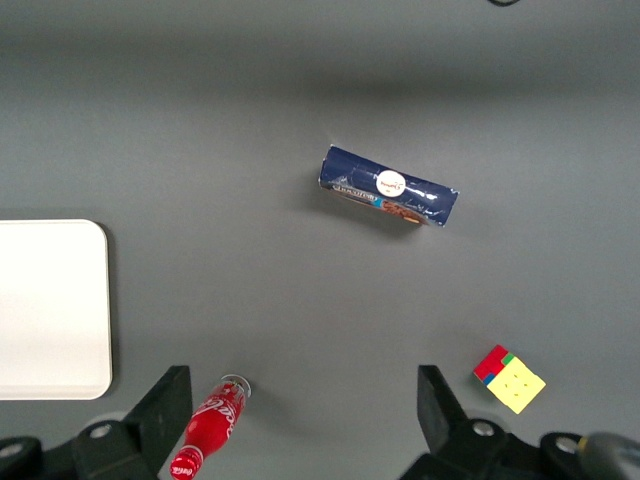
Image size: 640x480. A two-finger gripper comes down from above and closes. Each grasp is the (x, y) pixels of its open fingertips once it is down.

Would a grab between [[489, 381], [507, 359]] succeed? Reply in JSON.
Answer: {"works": false, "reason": "too_narrow"}

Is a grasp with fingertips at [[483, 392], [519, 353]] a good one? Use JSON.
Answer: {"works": true}

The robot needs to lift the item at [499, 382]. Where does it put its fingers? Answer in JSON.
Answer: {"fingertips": [[484, 396], [521, 353]]}

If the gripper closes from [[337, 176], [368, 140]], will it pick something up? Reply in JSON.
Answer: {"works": false, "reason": "finger_hits_object"}

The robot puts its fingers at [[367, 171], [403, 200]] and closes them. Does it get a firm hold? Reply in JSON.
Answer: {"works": false, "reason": "too_narrow"}

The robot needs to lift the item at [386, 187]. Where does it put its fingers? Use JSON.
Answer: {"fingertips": [[377, 208], [393, 164]]}

